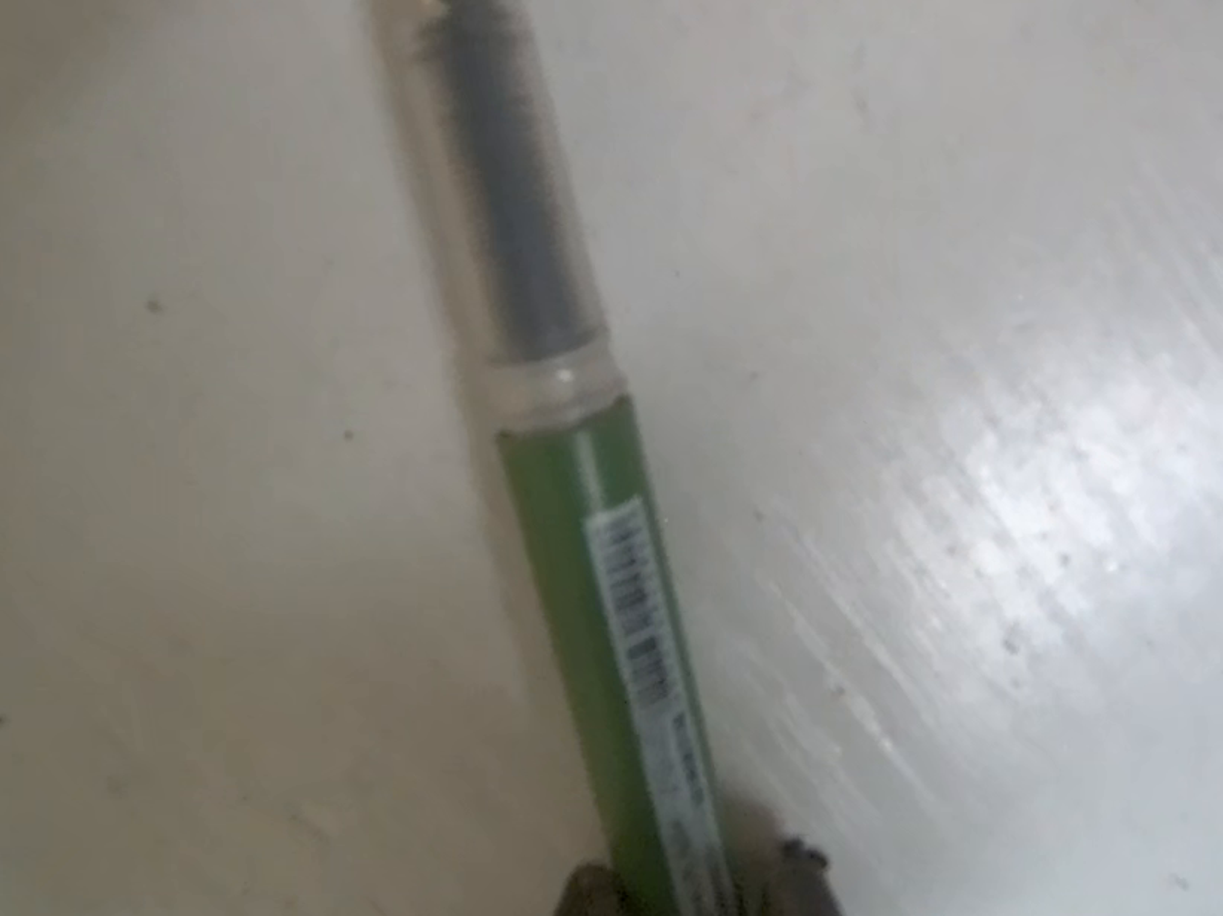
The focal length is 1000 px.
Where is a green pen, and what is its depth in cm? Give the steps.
Position in the image: (569, 437)
Opposite edges: (522, 541), (654, 510)
Apparent span = sqrt((654 - 522)^2 + (541 - 510)^2) = 136 px
True span ≈ 1.1 cm
Distance = focal length * true span / apparent span = 1000 * 1.1 / 136 = 8.1 cm
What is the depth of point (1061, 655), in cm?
9.4
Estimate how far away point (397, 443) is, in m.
0.09
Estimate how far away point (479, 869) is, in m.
0.10
